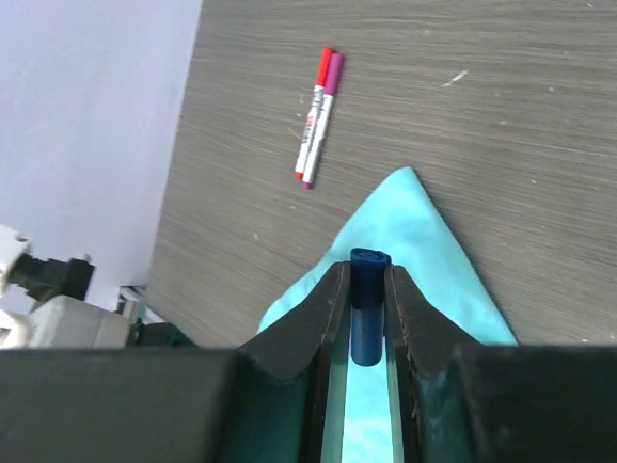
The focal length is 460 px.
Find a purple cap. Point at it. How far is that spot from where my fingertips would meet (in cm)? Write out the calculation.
Where the fingertips would meet: pixel (366, 275), depth ≈ 14.9 cm
Purple cap: pixel (335, 68), depth ≈ 46.7 cm
Ahead = object depth − fingertip depth = 46.7 − 14.9 = 31.8 cm
Right of the fingertips ≈ -3.7 cm
Down from the fingertips ≈ -17.0 cm
Total distance = √(ahead² + right² + down²) = √(31.8² + (-3.7)² + (-17.0)²) = 36.2 cm
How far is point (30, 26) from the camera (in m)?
0.543
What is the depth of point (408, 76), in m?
0.424
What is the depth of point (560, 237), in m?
0.336
